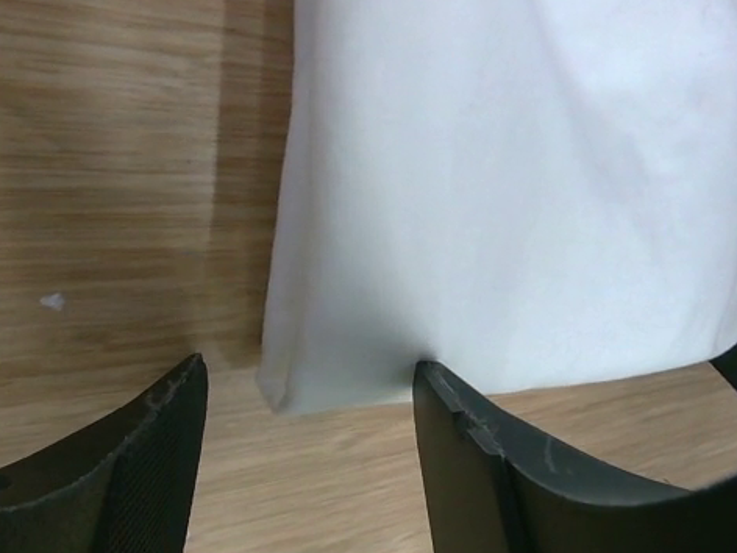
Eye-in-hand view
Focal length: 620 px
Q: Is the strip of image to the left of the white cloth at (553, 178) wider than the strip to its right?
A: yes
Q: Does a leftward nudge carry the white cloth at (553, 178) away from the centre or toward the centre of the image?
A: toward the centre
